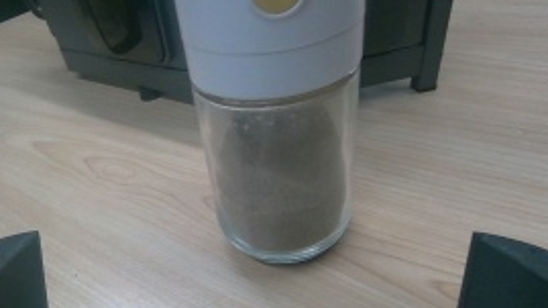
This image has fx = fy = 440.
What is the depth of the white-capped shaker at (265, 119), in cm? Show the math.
Actual size: about 5.6 cm
Endpoints: (198, 119), (353, 119)
Size in the image = 353 - 198 = 155 px
Distance = focal length * actual size / size in the image = 440 * 5.6 / 155 = 15.9 cm
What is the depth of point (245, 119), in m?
0.149
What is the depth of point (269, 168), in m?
0.162
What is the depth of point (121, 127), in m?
0.326
